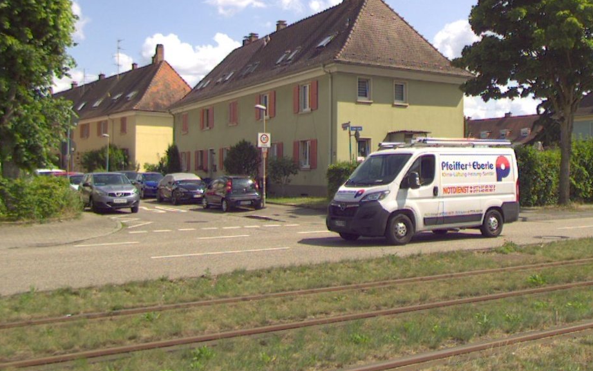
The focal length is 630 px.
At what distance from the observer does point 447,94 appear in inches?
1304

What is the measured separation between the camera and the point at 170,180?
106ft

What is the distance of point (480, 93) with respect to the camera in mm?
26006

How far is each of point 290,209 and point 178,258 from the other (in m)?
12.3

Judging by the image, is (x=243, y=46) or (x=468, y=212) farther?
(x=243, y=46)

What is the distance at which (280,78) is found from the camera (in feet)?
113

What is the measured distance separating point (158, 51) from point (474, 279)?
5710 centimetres

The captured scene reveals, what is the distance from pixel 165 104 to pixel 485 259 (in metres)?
51.0

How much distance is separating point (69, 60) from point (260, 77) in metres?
14.6

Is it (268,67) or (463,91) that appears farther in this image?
(268,67)

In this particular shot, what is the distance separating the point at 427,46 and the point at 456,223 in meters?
20.2

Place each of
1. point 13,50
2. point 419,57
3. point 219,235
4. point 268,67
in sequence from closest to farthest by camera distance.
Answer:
point 219,235 < point 13,50 < point 419,57 < point 268,67

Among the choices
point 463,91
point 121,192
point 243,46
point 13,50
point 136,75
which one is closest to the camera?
point 13,50

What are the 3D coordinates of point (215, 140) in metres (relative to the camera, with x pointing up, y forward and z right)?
(2.96, 43.04, -5.43)

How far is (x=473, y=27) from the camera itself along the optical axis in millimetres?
28282

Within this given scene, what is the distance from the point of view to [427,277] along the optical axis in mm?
9001

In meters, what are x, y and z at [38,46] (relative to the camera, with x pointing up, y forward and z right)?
(4.10, 19.65, -7.83)

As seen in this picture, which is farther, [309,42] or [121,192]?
[309,42]

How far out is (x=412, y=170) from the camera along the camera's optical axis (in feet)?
53.7

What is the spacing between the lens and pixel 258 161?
37.2m

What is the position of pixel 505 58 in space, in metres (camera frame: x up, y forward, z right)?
(5.33, 26.94, 9.14)

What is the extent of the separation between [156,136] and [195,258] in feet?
157

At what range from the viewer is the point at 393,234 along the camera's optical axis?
1605 centimetres
